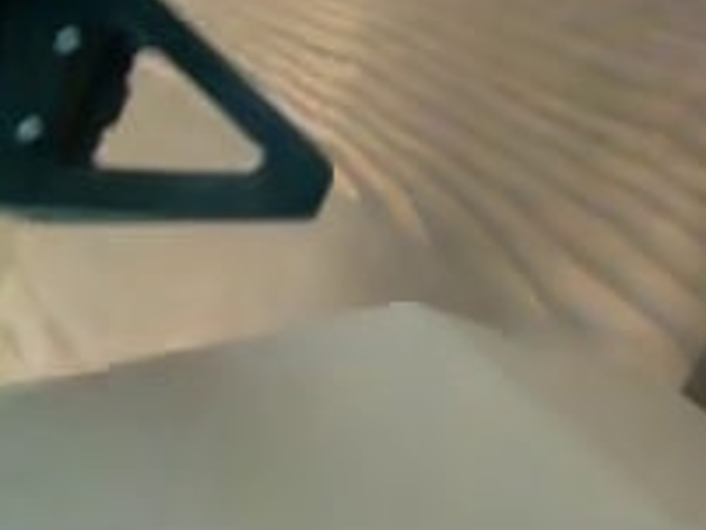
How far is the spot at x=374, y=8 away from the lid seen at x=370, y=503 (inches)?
14.4 in.

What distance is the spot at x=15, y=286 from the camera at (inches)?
34.4 in.

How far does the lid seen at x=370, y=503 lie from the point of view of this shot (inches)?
7.8 in.

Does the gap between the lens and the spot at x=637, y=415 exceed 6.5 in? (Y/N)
Y.

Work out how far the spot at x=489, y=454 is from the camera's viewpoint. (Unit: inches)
8.7 in.

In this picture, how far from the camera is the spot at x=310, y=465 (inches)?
8.2 in.

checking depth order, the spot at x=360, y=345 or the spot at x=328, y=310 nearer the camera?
The spot at x=360, y=345.

